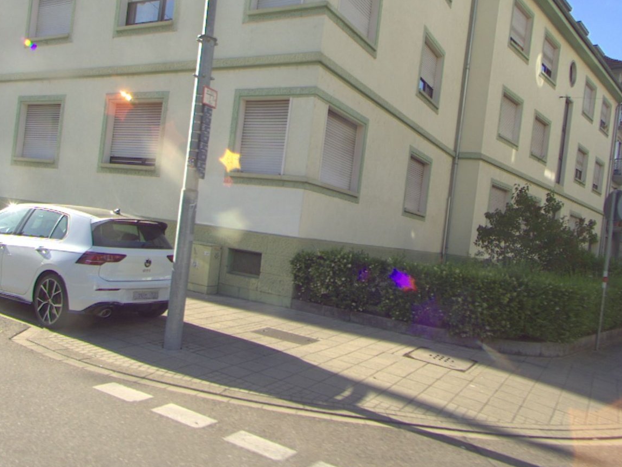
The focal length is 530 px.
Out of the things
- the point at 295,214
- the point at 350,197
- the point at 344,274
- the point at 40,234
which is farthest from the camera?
the point at 350,197

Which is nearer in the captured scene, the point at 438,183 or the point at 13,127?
the point at 13,127

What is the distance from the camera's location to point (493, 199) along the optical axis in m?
19.2

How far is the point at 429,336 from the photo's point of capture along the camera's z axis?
27.7 ft

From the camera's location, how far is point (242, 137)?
1066 centimetres

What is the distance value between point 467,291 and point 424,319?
844 millimetres

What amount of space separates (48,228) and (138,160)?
5.65 meters

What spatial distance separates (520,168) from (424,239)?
260 inches

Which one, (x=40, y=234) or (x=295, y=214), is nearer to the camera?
(x=40, y=234)

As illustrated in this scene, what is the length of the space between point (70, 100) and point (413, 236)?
32.2ft

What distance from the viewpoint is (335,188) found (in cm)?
1124

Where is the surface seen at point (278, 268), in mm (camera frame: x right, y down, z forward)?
(-606, 617, 9877)

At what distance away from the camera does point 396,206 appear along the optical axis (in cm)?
1396

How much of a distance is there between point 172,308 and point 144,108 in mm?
7417

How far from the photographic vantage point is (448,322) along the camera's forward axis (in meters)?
8.28

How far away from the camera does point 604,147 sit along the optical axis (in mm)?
29429

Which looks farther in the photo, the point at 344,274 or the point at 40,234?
the point at 344,274

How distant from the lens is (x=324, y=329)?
8.44m

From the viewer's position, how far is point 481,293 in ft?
26.8

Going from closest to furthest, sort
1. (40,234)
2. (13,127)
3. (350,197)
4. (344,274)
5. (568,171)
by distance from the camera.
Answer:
1. (40,234)
2. (344,274)
3. (350,197)
4. (13,127)
5. (568,171)

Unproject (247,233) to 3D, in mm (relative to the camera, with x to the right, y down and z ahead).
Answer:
(-1258, -4, 10348)

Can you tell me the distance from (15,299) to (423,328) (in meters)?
5.91

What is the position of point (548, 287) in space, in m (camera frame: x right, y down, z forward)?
(3.70, 0.81, 8.44)
